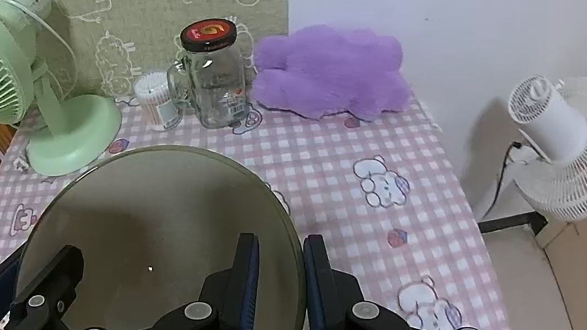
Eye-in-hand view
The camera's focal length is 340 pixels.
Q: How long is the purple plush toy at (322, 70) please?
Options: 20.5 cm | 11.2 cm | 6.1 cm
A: 20.5 cm
